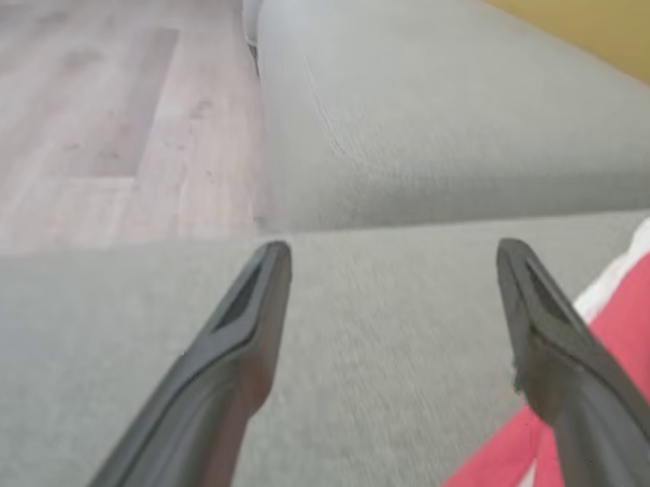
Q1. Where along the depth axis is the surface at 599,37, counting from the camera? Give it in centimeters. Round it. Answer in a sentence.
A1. In this image, the depth of the surface at 599,37 is roughly 92 centimeters.

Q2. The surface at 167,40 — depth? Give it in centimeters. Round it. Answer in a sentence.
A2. The surface at 167,40 is at a depth of 191 centimeters.

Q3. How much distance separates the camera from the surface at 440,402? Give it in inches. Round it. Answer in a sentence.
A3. The estimated depth of the surface at 440,402 from the camera is 8 inches.

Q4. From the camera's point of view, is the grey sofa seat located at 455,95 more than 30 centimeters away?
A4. Yep.

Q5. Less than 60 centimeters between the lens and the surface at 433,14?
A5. Nope.

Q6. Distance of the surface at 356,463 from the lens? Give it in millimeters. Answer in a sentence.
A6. The estimated depth of the surface at 356,463 from the camera is 191 millimeters.

